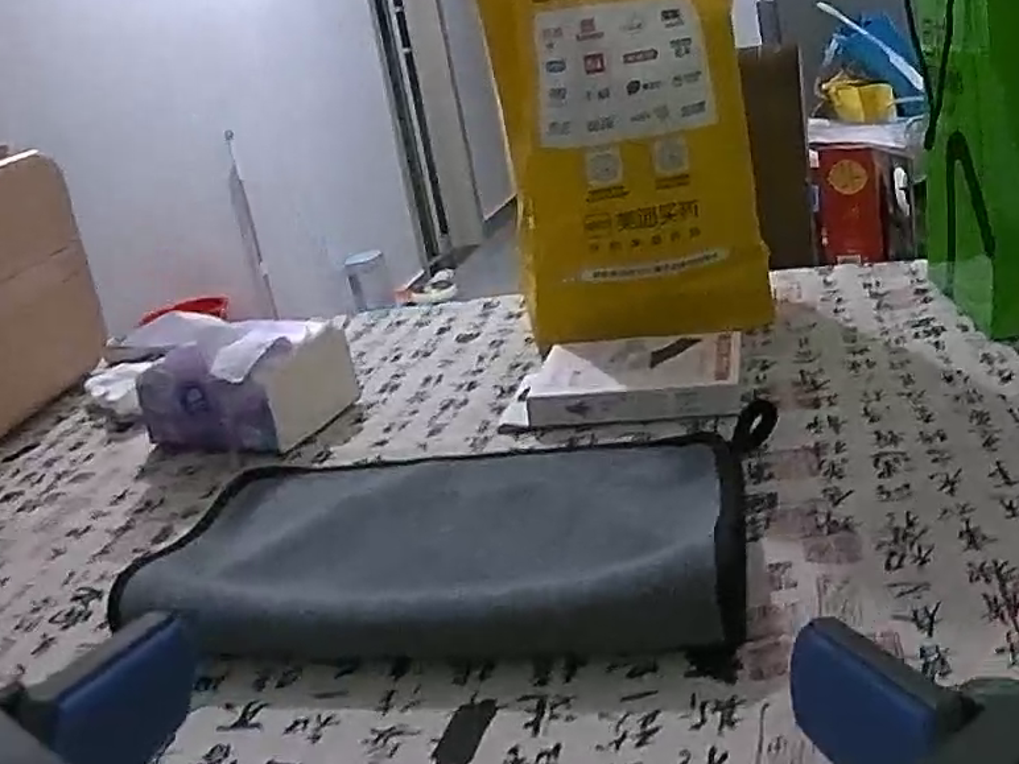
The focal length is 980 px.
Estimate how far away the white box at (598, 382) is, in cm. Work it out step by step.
Physical size ≈ 13.5 cm
Endpoints: (522, 388), (740, 373)
Apparent size = √((740 - 522)² + (388 - 373)²) = 219 px
Distance from the camera = focal length · physical size / apparent size = 980 · 13.5 / 219 = 60.4 cm
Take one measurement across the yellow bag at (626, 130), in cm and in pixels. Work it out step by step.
Physical size ≈ 16.6 cm
Endpoints: (508, 145), (744, 116)
Apparent size = √((744 - 508)² + (145 - 116)²) = 238 px
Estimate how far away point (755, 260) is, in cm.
69.0
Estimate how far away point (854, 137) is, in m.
1.989
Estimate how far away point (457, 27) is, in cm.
448.4
